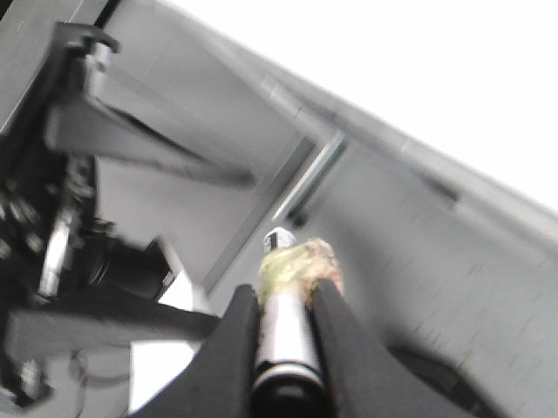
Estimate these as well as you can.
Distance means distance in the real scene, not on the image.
d(point <493, 106>, point <59, 299>): 22.1 cm
Distance (point <538, 388>, point <446, 27>): 94.7 cm
range delta point <538, 388> minus point <493, 106>: 68.0 cm
lens-to-point <446, 27> distance: 22.6 cm
range to point <388, 301>: 118.2 cm
